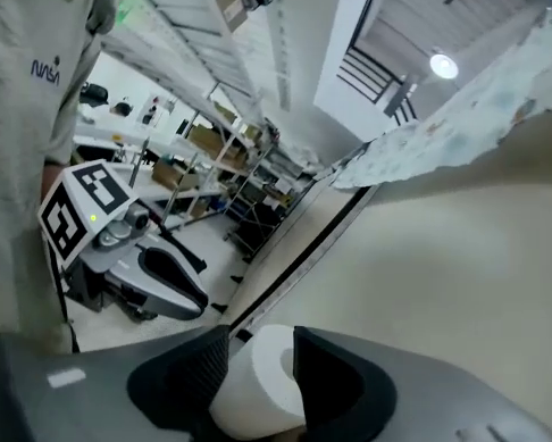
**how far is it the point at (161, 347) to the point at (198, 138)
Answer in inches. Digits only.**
86.6

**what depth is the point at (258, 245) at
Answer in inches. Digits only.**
99.5

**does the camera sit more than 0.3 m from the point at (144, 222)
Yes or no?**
No

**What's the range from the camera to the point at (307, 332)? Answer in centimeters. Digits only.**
7.9

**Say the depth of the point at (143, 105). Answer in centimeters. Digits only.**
283.5

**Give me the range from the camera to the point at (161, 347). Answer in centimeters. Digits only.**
5.0

